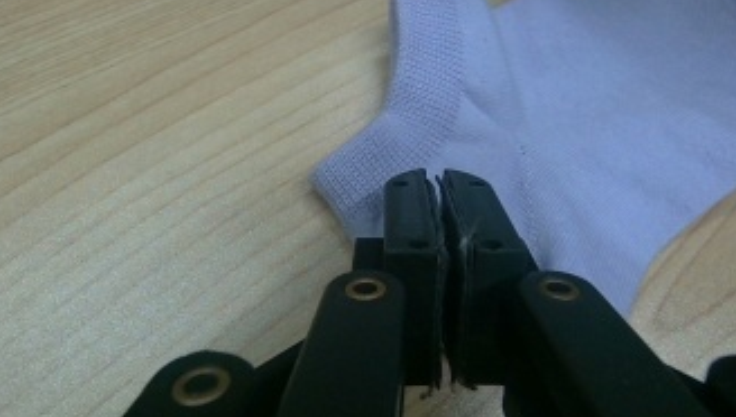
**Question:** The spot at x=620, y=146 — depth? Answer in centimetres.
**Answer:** It's 12.5 centimetres away.

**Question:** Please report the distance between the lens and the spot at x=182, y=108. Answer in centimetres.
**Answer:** Close to 12.5 centimetres.

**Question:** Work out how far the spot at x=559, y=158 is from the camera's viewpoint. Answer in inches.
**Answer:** It's 4.8 inches away.

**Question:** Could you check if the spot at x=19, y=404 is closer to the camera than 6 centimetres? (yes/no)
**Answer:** no

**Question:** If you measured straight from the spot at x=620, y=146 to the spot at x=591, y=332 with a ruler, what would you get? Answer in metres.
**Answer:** approx 0.082 metres

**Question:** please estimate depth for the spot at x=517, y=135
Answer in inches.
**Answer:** It's about 4.7 inches away.

